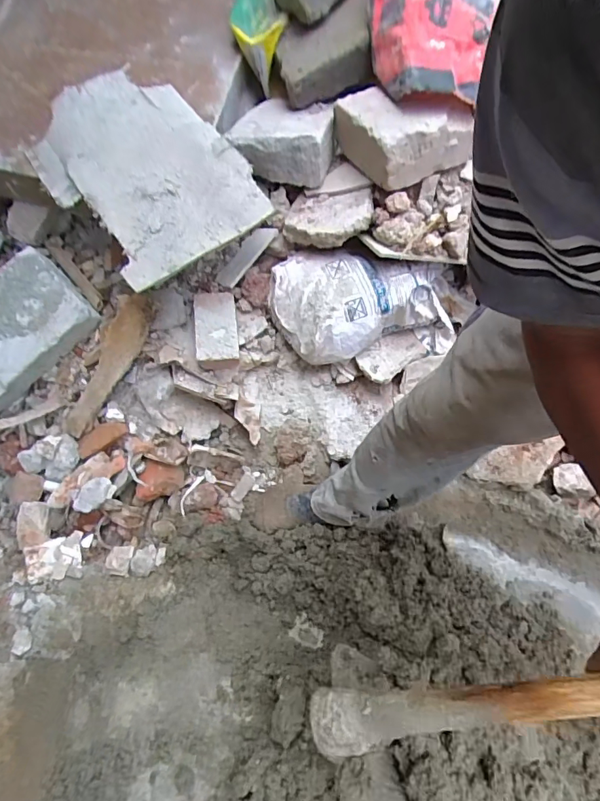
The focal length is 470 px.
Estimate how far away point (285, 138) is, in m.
0.917
